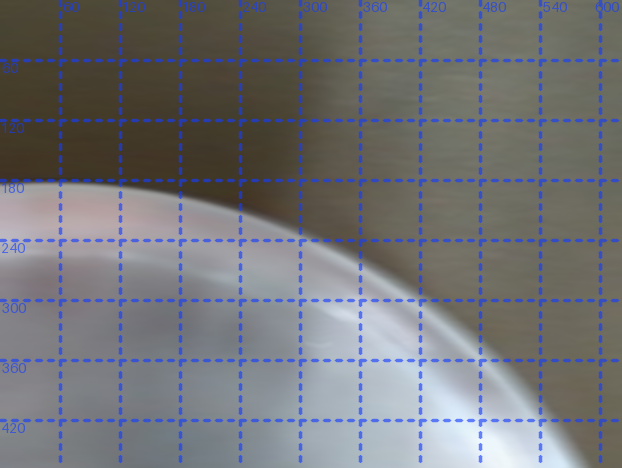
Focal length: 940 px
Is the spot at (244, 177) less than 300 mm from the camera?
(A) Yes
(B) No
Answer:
(A)
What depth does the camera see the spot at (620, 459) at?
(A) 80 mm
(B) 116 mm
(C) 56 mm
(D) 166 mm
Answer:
(D)
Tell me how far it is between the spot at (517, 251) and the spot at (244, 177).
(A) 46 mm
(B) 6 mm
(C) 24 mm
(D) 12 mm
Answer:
(A)
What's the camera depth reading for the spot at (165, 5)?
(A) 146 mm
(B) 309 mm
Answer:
(A)
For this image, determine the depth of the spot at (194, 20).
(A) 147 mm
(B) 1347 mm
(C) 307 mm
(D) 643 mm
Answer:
(A)
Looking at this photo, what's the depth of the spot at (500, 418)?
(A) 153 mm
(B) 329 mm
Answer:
(A)
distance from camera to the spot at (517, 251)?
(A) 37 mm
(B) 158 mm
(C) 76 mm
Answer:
(B)
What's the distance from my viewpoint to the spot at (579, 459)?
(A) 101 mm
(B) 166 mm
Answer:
(B)
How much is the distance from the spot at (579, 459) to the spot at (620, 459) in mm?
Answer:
7 mm
